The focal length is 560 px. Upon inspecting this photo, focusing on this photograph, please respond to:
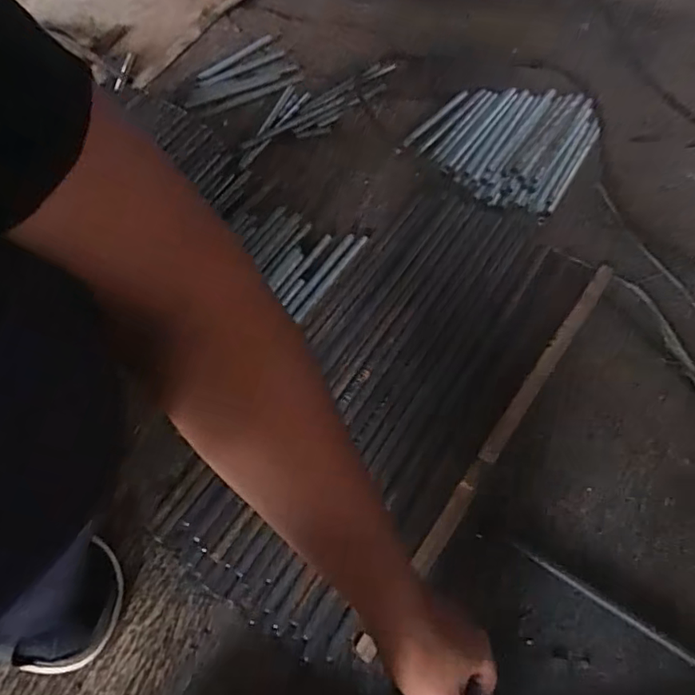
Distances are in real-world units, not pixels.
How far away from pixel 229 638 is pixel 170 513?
0.121m

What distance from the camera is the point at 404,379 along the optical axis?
591 mm

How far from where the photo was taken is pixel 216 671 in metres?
0.463

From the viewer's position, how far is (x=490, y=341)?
62.0 centimetres

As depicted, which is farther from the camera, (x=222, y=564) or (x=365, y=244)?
(x=365, y=244)

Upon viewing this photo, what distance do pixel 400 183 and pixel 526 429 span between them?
0.372m

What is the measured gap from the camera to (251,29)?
3.077 feet

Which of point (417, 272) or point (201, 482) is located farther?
point (417, 272)

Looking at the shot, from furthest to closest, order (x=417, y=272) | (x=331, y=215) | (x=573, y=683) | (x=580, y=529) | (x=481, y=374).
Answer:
(x=331, y=215) → (x=417, y=272) → (x=481, y=374) → (x=580, y=529) → (x=573, y=683)

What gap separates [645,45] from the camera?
991 mm

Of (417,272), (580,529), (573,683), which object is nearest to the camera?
(573,683)

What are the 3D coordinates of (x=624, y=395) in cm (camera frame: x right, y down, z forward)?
(29.6, 5.1, 60.4)

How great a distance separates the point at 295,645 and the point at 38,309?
35.0cm

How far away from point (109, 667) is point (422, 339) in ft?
1.367

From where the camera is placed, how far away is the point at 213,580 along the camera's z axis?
0.488 meters

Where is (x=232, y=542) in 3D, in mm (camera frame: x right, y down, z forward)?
(-102, 171, 497)

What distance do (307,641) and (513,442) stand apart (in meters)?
0.266

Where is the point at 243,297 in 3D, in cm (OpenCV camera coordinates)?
(-5.3, -2.5, 28.5)

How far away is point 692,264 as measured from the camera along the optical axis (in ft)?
2.288

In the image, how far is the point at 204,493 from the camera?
51.9 centimetres

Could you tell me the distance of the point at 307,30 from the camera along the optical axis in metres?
0.987

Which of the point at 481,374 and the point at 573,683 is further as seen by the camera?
the point at 481,374

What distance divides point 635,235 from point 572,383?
24.1cm
